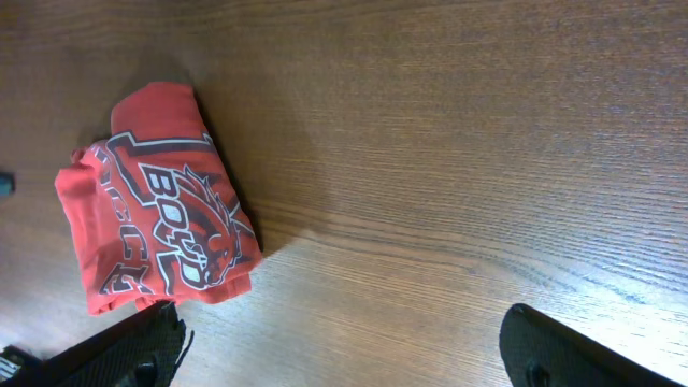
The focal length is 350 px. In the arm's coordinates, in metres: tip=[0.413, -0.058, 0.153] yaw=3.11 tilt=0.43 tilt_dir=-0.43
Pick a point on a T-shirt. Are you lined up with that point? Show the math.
T-shirt: at (166, 245)
Where the gripper would land: (434, 186)
Offset right in the image ≈ -0.187 m
Offset up in the image ≈ -0.052 m
Image right, in the arm's axes = (cos(yaw), sin(yaw)) = (cos(3.11), sin(3.11)) = (-1.000, 0.032)
Image up, in the arm's axes = (-sin(yaw), cos(yaw)) = (-0.032, -1.000)
Move = offset right · image right + offset up · image up = -0.187 · (-1.000, 0.032) + (-0.052) · (-0.032, -1.000) = (0.189, 0.046) m
Target = tip + move = (0.413, -0.058) + (0.189, 0.046) = (0.602, -0.012) m
Distance to move = √(0.189² + 0.046²) = 0.195 m
Lined up (within 0.02 m)? 0.195 ≥ 0.02, so no
